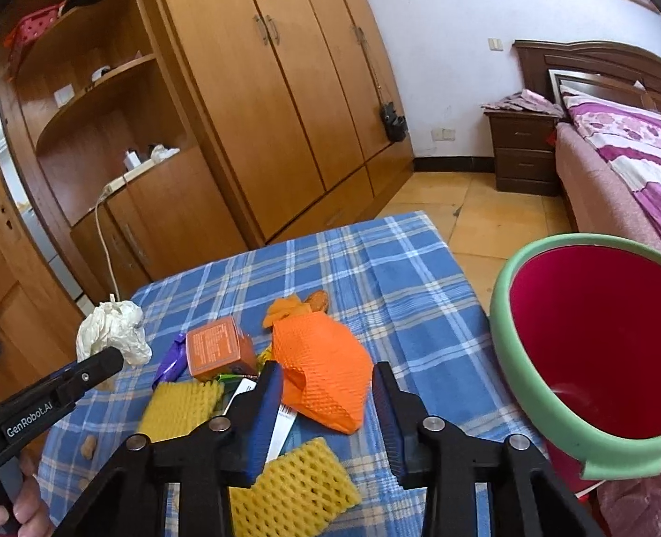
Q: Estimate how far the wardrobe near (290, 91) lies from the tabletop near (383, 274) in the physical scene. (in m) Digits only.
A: 0.99
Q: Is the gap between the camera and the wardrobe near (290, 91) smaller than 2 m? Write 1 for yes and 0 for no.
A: 1
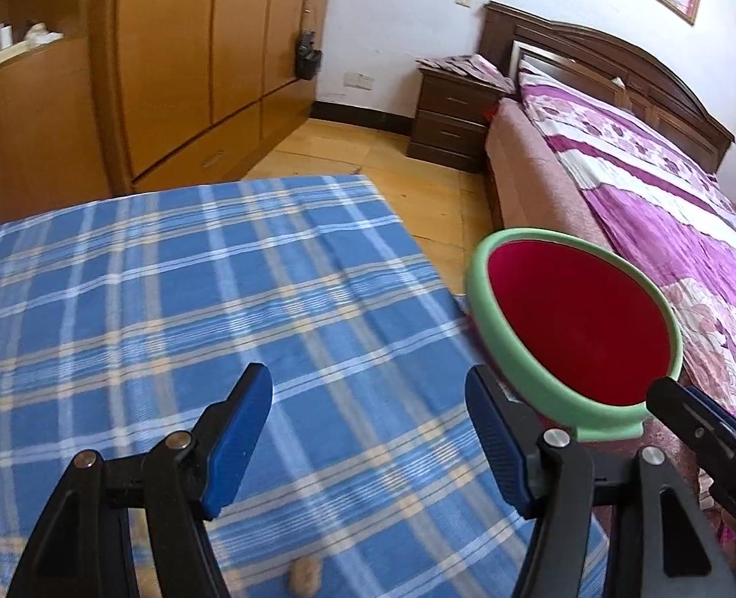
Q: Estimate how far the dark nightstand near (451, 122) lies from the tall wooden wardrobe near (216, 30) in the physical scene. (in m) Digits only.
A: 1.25
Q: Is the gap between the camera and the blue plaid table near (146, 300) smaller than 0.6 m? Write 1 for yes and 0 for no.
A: 1
